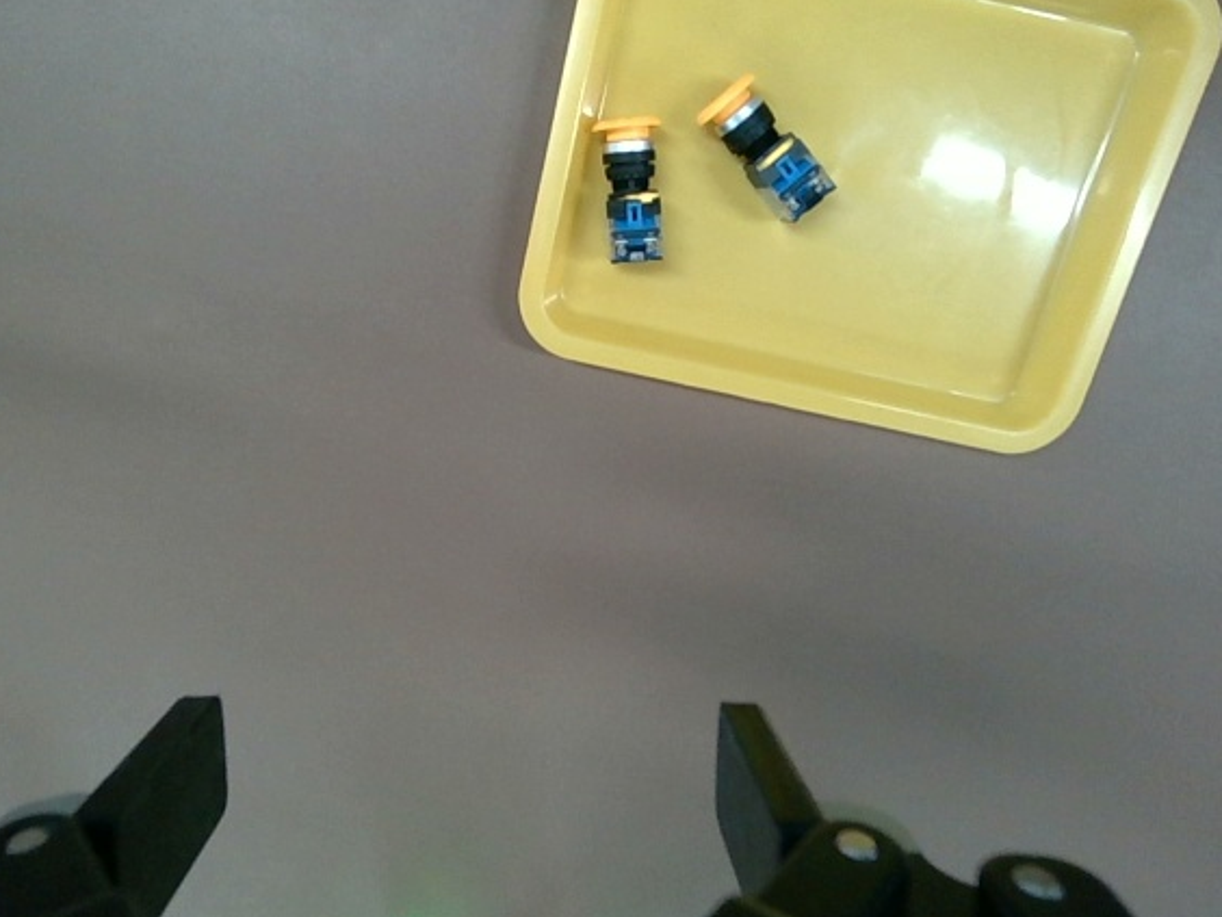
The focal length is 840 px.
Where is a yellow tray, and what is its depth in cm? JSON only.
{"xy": [993, 87], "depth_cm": 46.7}
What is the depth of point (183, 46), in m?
0.482
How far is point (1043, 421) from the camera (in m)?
0.488
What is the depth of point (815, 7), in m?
0.461
